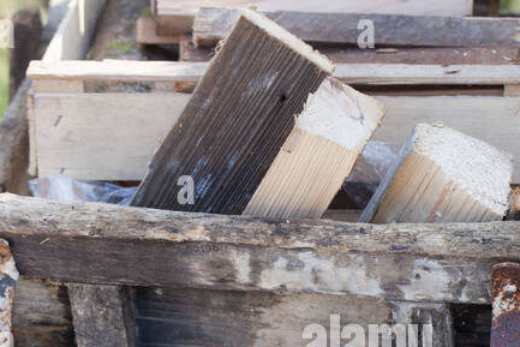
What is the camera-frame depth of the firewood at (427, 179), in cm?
243.4
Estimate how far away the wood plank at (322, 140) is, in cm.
241.6
